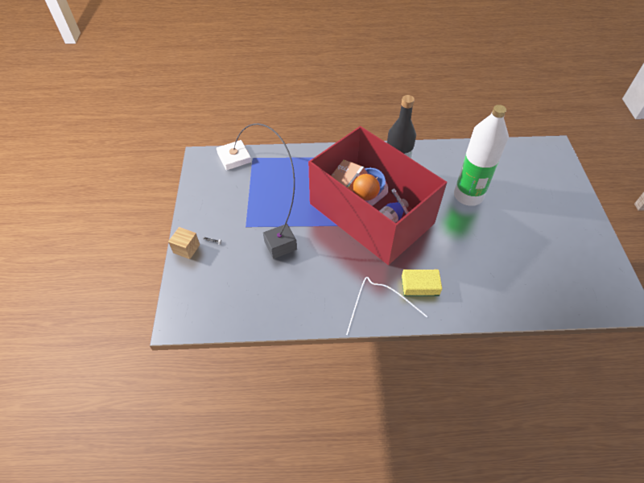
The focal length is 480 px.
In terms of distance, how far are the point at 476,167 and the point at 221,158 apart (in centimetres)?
74.9

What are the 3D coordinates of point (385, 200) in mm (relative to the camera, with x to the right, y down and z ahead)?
(184, -121, 1409)

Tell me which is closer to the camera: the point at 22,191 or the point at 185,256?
the point at 185,256

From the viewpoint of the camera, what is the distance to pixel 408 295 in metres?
1.220

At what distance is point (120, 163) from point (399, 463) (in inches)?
75.46

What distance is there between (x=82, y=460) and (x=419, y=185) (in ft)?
4.687

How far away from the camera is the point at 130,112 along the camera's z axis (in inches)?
106.27

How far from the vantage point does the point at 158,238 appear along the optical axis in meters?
2.181

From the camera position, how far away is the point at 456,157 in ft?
4.983

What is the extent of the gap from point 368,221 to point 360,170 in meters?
0.155

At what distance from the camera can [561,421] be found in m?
1.704

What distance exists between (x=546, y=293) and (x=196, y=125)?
80.07 inches

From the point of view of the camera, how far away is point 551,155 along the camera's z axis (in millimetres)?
1522

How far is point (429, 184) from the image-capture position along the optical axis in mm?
1274

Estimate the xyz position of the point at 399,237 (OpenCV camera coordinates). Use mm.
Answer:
(195, -9, 1213)

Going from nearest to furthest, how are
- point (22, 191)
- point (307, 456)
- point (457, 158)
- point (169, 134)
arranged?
point (457, 158), point (307, 456), point (22, 191), point (169, 134)

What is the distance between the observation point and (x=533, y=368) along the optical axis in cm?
181.9

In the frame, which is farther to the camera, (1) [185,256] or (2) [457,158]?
(2) [457,158]

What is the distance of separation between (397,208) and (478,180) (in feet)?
0.764

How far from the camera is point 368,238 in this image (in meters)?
1.274

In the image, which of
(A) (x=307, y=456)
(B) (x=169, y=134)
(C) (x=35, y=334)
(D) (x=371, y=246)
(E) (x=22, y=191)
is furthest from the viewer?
(B) (x=169, y=134)

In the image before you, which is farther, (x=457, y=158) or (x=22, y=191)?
(x=22, y=191)

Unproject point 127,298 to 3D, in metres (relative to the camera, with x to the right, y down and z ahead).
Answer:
(-0.804, 0.235, 2.000)
